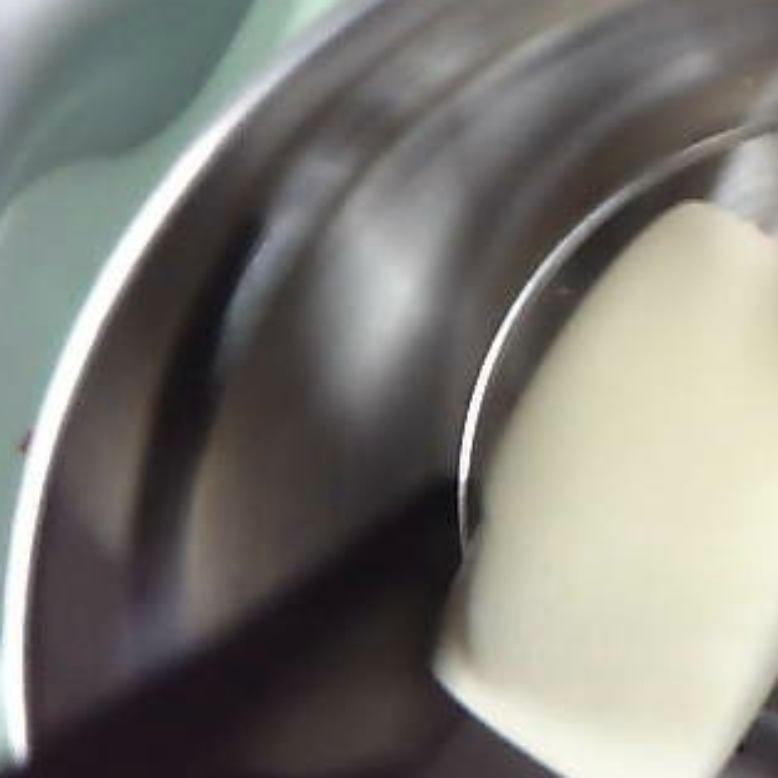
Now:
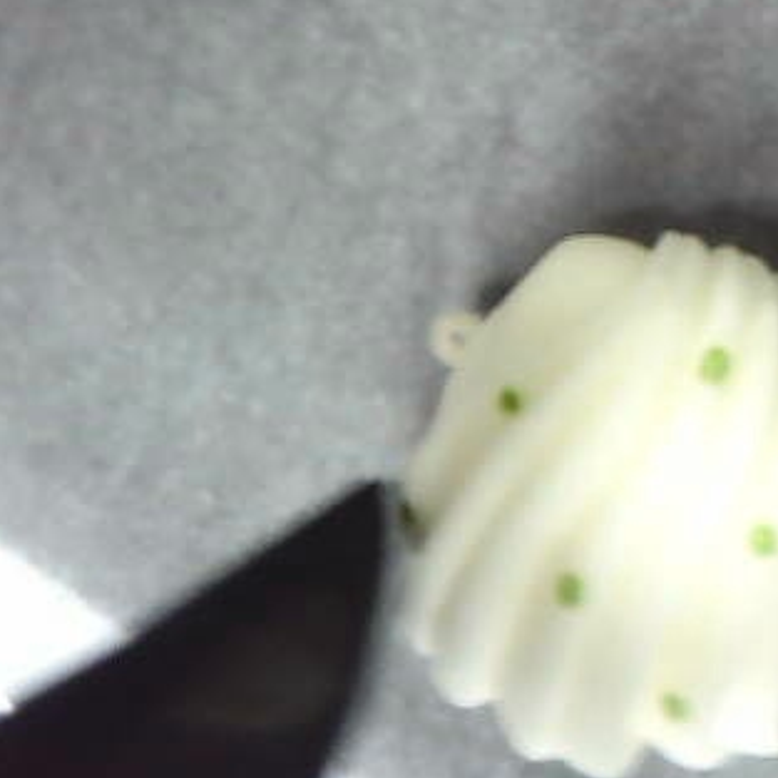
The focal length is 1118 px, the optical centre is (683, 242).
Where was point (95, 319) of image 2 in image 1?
out of view
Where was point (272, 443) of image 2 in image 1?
out of view
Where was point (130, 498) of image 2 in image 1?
out of view
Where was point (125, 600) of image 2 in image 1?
out of view
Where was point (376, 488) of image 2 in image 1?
on the gripper
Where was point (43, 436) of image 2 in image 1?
out of view
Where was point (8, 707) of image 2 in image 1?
on the gripper
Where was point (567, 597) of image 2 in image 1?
out of view
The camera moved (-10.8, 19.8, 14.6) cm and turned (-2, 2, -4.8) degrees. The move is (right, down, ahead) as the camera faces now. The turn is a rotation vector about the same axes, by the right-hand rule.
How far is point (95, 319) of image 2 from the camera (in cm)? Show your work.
Same point in image 1: out of view, so can't triangulate
Estimated depth: about 14.0 cm
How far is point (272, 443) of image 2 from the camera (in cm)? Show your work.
Same point in image 1: out of view, so can't triangulate
Estimated depth: about 14.0 cm
